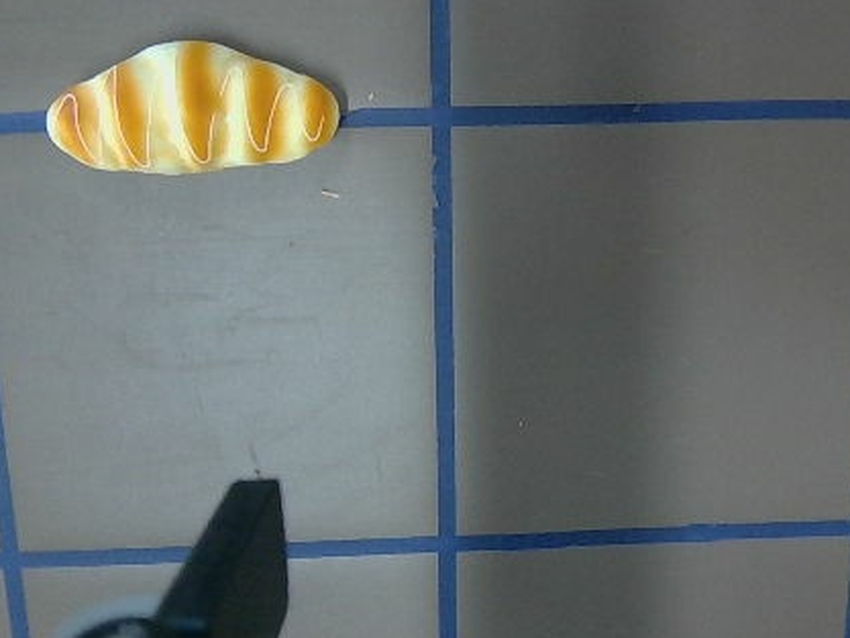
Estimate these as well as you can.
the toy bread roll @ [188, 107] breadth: 6.0cm
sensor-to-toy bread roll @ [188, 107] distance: 44.0cm
